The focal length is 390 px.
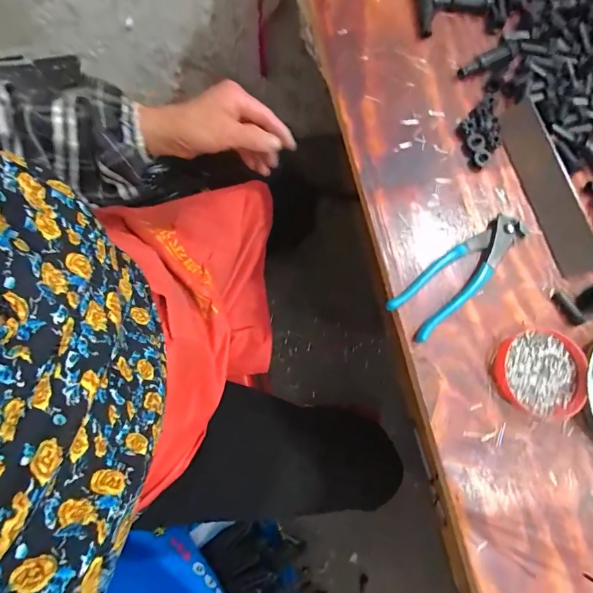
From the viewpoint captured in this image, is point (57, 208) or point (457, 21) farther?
point (457, 21)

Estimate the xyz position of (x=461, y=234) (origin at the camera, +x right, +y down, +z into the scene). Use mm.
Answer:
(170, -64, 399)

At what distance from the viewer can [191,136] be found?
0.388 meters

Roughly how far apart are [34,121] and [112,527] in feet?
1.134

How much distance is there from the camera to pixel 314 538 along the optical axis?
1068 millimetres

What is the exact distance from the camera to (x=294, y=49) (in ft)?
3.069

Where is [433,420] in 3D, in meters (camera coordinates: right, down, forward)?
(0.125, 0.113, 0.353)

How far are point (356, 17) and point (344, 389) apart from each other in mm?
925

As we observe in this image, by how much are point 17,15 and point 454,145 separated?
2.675 ft

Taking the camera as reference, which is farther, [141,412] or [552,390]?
[552,390]

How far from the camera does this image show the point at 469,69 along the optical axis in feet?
1.423

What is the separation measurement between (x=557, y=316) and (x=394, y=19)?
15.26 inches

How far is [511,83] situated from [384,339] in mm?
788

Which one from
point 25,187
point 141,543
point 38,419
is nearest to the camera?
point 38,419

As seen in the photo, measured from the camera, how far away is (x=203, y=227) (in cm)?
56.4

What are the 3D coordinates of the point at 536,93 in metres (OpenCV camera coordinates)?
(0.269, -0.228, 0.434)

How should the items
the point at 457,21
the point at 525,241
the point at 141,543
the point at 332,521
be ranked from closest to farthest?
the point at 525,241 < the point at 457,21 < the point at 141,543 < the point at 332,521

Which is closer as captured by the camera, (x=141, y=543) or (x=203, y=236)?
(x=203, y=236)

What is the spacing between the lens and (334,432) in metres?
0.578

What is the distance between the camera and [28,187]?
25.3cm

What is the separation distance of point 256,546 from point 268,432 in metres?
0.497

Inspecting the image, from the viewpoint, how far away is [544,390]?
36.3 cm

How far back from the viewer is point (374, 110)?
0.426 metres
